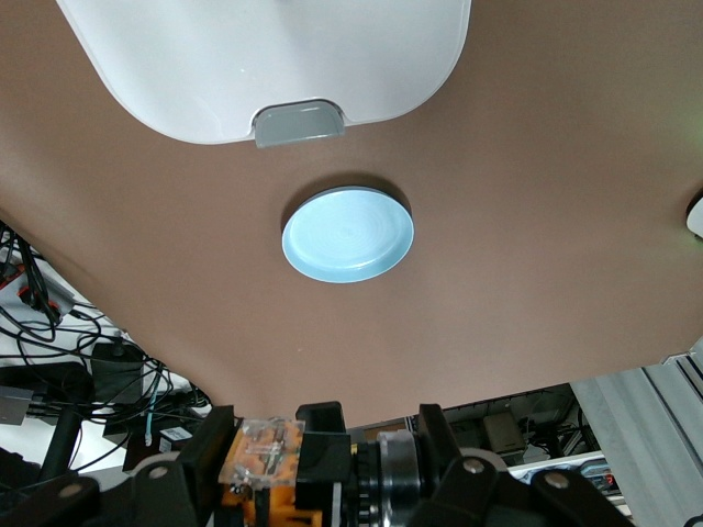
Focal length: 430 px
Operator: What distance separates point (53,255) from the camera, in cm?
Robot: approximately 58.8 cm
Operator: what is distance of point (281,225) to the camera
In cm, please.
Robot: approximately 59.6 cm
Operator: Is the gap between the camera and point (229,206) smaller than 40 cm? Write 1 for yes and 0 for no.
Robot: 0
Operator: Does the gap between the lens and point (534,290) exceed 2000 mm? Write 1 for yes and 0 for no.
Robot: 0
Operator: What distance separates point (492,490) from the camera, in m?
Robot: approximately 0.101 m
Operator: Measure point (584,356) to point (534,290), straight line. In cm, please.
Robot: approximately 41.0 cm
